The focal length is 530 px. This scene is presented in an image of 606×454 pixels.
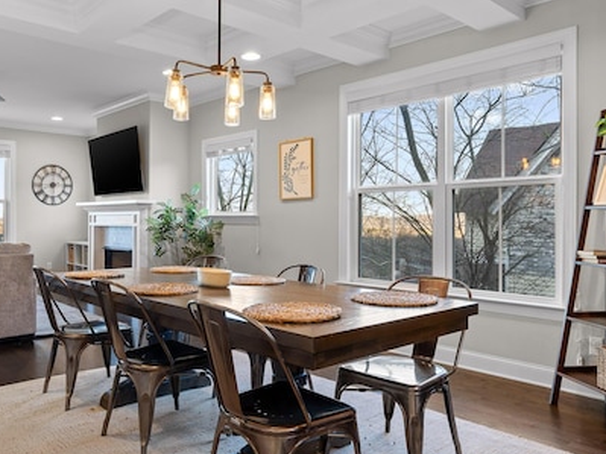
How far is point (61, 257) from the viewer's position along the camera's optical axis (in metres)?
8.16

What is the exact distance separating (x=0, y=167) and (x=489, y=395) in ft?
23.8

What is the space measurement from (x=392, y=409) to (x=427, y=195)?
201 cm

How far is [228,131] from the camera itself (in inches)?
228

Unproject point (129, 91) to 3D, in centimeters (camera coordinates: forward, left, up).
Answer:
(599, 205, 160)

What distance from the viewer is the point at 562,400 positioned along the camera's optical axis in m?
3.45

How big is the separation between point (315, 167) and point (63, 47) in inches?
99.4

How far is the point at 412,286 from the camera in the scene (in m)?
4.47

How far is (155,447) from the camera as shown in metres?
2.48

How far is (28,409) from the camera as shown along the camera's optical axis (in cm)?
285

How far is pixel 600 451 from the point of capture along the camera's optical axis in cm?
271

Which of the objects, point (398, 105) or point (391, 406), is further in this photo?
point (398, 105)

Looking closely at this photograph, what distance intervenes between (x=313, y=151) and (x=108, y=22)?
2.17 metres

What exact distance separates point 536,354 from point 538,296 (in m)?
0.38

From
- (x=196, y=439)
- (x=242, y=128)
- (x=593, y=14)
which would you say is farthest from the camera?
(x=242, y=128)

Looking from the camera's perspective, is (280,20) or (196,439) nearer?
(196,439)

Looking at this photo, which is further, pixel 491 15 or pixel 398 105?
pixel 398 105

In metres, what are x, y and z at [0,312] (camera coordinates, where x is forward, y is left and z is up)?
(4.22, 2.58, -0.73)

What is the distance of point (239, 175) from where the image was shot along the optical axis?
5.87 metres

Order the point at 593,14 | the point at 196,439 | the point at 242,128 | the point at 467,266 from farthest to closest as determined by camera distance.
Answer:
the point at 242,128 → the point at 467,266 → the point at 593,14 → the point at 196,439

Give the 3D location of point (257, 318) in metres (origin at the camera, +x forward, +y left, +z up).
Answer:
(1.96, 0.17, -0.34)

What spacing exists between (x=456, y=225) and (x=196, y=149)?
131 inches

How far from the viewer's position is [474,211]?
13.5ft
